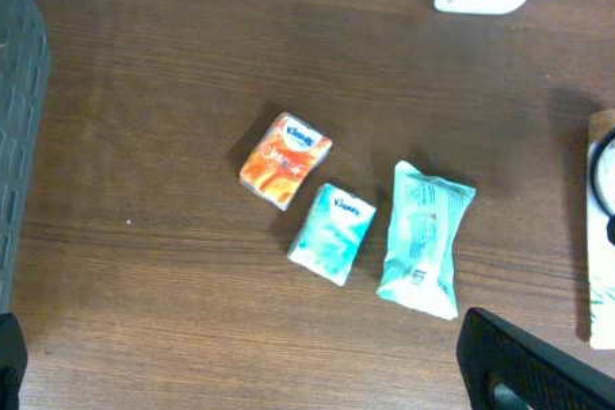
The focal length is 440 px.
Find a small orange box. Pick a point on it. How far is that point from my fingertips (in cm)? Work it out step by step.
Where the fingertips would meet: at (241, 336), depth ≈ 9.5 cm
Small orange box: at (290, 152), depth ≈ 39.5 cm
Forward = object depth - fingertip depth = 39.5 - 9.5 = 30.0 cm
Right of the fingertips ≈ 4.1 cm
Down from the fingertips ≈ -6.0 cm
Straight-line distance = √(forward² + right² + down²) = √(30.0² + 4.1² + (-6.0)²) = 30.9 cm
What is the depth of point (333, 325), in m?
0.392
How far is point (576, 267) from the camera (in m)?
0.409
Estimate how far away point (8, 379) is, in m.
0.089
